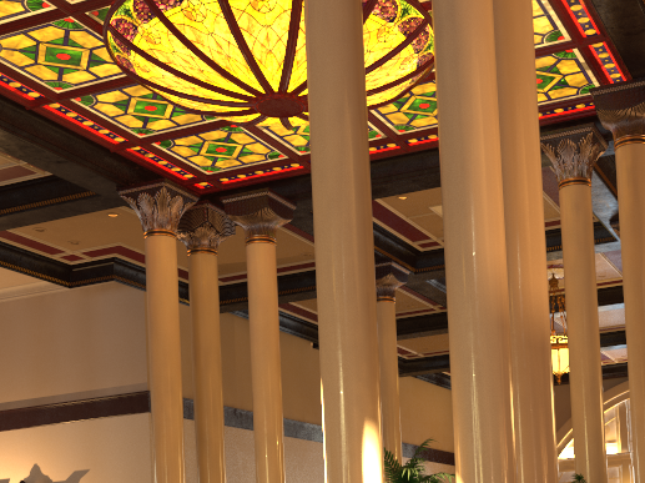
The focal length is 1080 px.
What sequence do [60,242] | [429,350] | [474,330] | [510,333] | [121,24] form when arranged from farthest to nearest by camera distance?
[429,350]
[60,242]
[121,24]
[510,333]
[474,330]

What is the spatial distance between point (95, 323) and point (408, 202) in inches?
232

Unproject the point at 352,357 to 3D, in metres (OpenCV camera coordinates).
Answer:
(0.16, 0.65, 6.39)

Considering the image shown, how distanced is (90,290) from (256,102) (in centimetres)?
863

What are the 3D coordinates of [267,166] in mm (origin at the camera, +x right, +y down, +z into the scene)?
(-640, -831, 13710)

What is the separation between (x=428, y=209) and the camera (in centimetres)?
1539

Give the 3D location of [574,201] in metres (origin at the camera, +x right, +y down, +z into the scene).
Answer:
(2.68, -0.47, 11.91)

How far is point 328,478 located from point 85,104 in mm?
6874

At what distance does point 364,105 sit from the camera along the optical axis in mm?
6939

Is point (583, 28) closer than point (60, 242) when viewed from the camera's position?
Yes

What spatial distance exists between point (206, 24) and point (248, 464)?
36.5 feet

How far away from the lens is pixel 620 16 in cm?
978

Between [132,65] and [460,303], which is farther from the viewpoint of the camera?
[132,65]

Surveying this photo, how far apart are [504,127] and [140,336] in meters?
11.5

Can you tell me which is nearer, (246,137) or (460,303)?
(460,303)

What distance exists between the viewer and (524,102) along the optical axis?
7.22 meters

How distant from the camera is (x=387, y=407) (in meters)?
16.1

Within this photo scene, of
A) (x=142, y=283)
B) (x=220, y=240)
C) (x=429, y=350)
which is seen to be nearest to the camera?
(x=220, y=240)

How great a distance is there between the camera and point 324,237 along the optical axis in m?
6.64

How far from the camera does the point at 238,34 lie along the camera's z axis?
9.87 m

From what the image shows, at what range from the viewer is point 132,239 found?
1643cm

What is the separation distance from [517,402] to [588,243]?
5.45m

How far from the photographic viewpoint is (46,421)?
717 inches
